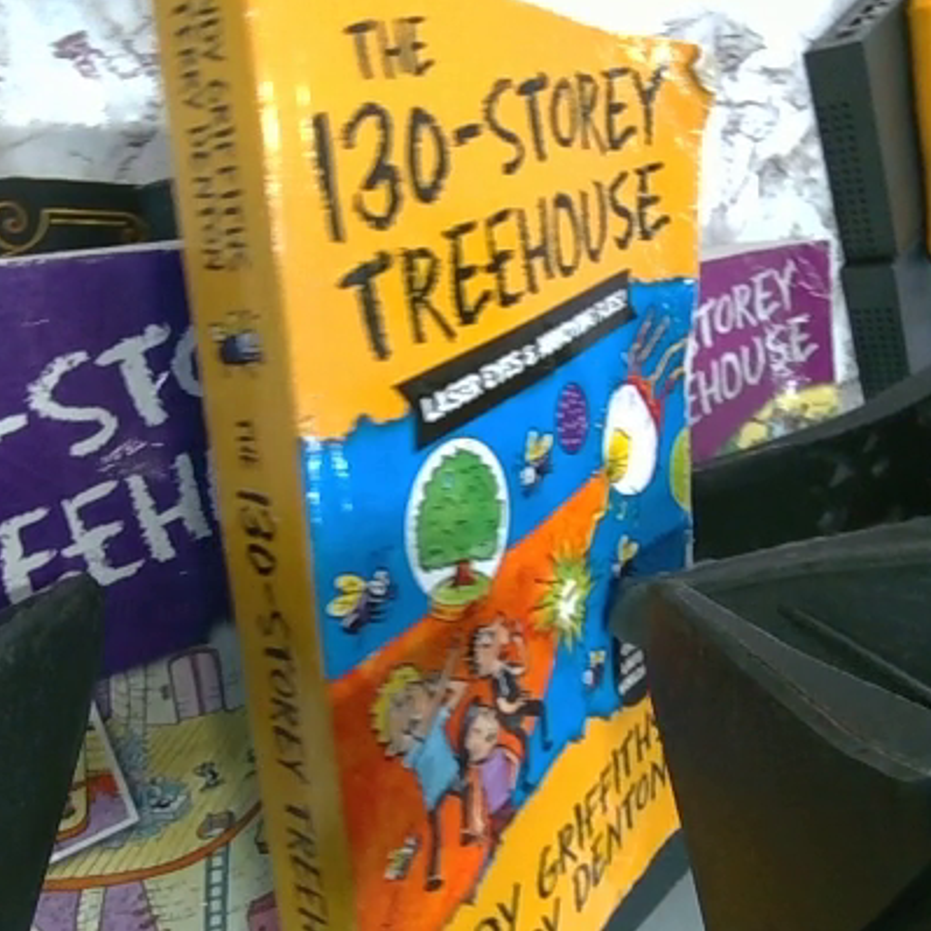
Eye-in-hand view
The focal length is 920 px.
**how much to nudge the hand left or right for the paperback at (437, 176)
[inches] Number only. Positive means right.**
0.4

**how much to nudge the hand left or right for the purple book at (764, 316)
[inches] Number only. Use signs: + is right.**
5.1

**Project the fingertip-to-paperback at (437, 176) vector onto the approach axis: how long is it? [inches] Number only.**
1.9

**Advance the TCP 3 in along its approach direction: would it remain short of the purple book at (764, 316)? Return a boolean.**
True

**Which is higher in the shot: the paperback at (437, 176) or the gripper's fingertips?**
The paperback at (437, 176)

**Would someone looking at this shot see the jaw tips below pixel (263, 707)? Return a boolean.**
False

